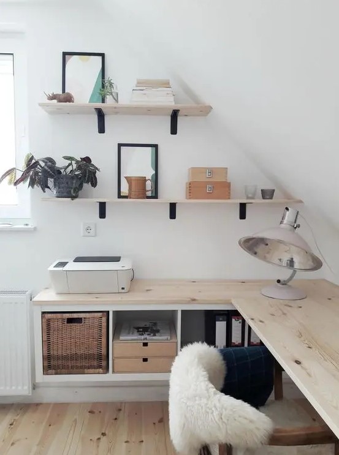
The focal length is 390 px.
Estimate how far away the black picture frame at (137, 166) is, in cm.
248.0
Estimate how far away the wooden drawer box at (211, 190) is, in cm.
233.6
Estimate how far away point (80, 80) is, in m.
2.408
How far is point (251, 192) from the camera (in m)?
2.398
